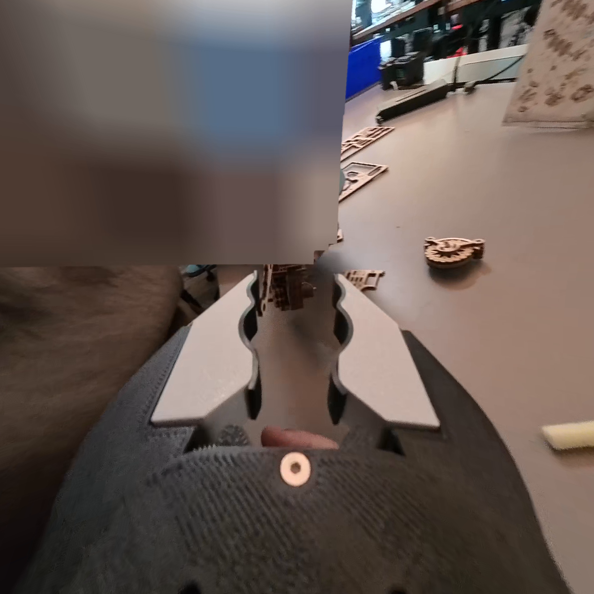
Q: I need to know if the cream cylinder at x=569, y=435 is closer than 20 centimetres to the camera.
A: yes
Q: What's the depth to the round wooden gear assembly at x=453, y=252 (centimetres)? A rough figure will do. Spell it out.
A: twenty centimetres
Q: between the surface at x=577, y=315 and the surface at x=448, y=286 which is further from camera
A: the surface at x=448, y=286
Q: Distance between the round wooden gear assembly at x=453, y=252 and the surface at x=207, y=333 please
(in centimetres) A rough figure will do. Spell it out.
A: twenty centimetres
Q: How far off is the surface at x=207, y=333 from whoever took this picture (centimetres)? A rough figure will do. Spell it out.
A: nine centimetres
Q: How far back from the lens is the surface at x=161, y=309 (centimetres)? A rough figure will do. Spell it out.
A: twenty-two centimetres
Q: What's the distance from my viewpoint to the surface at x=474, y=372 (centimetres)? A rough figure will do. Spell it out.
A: fifteen centimetres
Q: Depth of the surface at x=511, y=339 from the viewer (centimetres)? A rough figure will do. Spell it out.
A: sixteen centimetres
